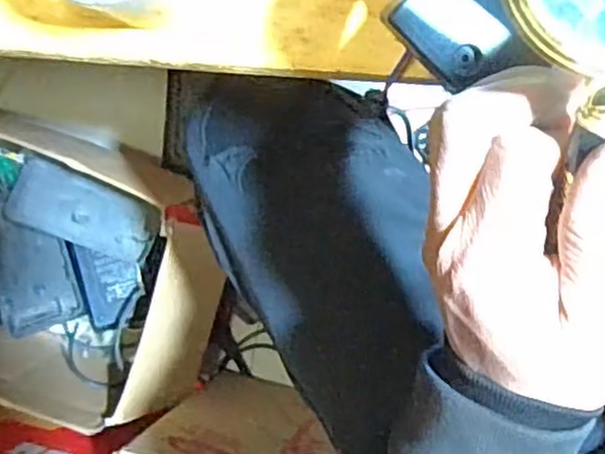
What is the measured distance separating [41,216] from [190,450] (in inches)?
13.36

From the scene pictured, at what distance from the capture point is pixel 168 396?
80.2 centimetres

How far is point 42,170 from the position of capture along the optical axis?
0.843 metres

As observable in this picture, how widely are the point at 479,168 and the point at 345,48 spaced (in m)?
0.116

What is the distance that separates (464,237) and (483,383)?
63 mm

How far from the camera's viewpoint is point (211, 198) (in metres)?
0.493

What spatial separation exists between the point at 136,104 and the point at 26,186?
0.181m

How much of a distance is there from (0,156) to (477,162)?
75.3cm

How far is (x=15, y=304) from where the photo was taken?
84.2cm

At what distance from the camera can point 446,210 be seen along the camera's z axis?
0.241 metres

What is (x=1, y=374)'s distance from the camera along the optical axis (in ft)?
2.688

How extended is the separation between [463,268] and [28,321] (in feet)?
2.320

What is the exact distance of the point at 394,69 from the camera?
0.316m

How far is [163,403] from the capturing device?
79.8cm

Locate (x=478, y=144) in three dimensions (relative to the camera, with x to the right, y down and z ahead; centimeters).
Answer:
(6.0, -2.8, 23.2)

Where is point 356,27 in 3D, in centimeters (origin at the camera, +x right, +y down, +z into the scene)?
(2.6, -9.3, 32.1)

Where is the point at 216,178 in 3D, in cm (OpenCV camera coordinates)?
(-5.6, -3.4, 48.0)

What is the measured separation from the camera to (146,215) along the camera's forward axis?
0.836 metres
